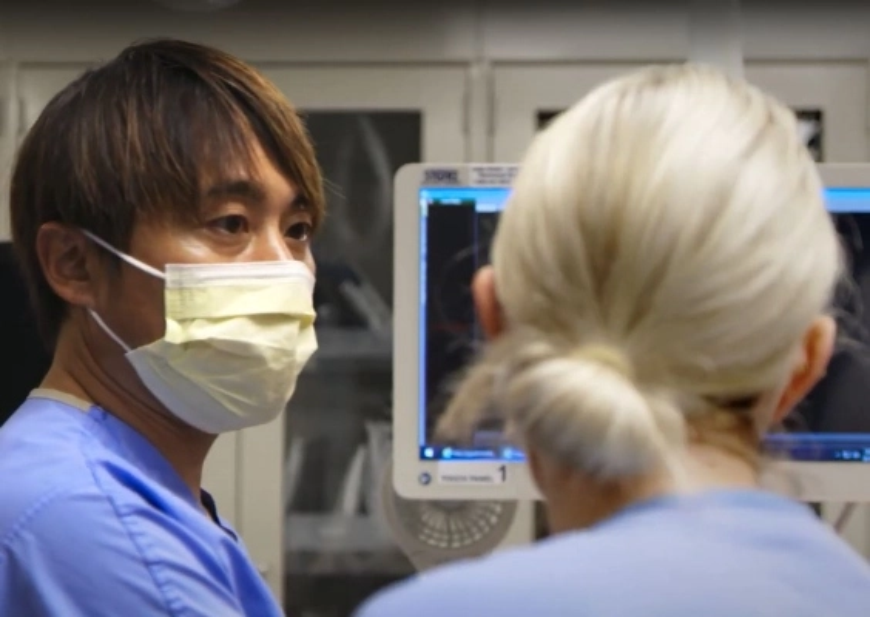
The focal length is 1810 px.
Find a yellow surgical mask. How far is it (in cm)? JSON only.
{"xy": [225, 340], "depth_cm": 126.4}
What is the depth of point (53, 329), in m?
1.292
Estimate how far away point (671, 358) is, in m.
0.858
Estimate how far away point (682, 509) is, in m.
0.855
